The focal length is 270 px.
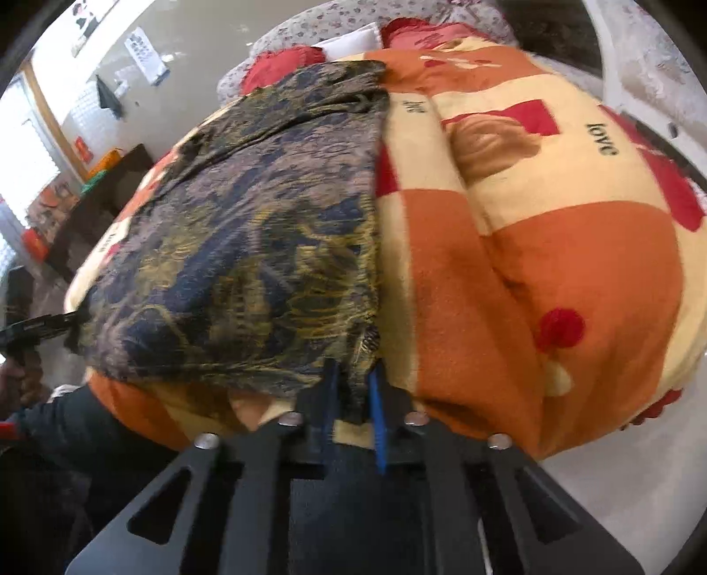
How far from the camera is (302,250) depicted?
11.8 cm

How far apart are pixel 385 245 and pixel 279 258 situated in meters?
0.048

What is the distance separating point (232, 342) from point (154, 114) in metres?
2.083

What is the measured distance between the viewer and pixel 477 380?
9.3cm

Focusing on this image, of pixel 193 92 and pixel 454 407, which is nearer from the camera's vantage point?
pixel 454 407

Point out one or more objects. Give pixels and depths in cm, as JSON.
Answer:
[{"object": "garment", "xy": [247, 247], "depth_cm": 12.6}, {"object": "blanket", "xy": [552, 274], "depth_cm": 12.3}]

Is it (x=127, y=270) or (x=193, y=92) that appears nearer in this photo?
(x=127, y=270)

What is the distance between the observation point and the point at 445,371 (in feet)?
0.312

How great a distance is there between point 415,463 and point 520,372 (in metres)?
0.069

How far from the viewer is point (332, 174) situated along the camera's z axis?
14.5 cm

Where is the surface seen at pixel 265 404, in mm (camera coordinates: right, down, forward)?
(-47, 57, 131)

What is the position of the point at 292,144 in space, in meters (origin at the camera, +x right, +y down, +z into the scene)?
(-0.056, -0.138, 0.214)

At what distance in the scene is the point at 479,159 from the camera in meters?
0.195

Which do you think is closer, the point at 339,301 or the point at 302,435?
the point at 302,435

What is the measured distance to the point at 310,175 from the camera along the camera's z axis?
0.151m

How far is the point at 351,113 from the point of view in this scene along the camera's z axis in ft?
0.783

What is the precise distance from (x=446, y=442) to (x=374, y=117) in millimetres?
251

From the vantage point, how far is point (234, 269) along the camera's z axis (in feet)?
0.410
